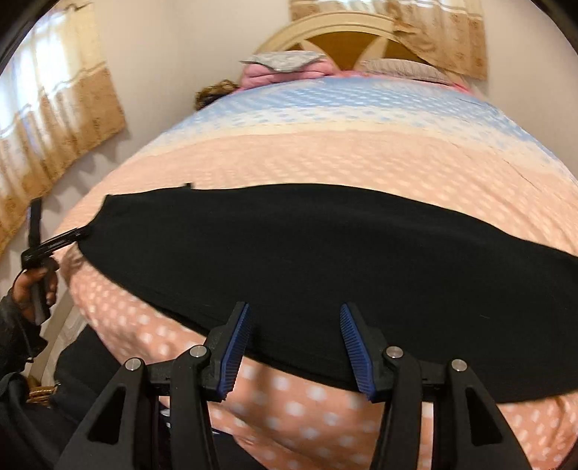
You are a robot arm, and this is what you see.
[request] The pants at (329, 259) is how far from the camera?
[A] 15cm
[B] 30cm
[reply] A
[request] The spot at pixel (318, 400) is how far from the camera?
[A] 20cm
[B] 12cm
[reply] B
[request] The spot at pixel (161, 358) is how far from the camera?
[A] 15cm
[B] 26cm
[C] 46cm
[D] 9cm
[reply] A
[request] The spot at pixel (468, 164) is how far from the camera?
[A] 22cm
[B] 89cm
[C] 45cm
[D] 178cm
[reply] A
